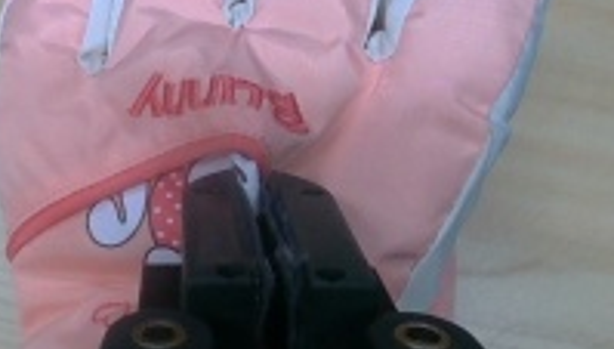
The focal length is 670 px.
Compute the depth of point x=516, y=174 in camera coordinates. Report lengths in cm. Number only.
20.3
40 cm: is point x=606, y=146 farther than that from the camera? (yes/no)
No.
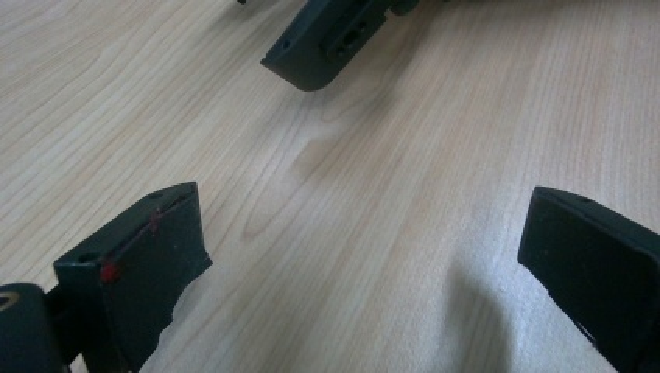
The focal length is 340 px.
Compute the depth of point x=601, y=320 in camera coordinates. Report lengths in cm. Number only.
6.9
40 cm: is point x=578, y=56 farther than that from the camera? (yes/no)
No.
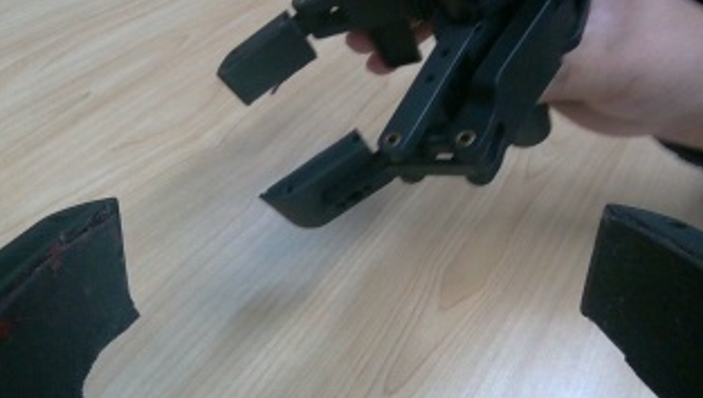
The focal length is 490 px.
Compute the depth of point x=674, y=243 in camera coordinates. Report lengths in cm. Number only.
7.7
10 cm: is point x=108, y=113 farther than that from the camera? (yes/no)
Yes.
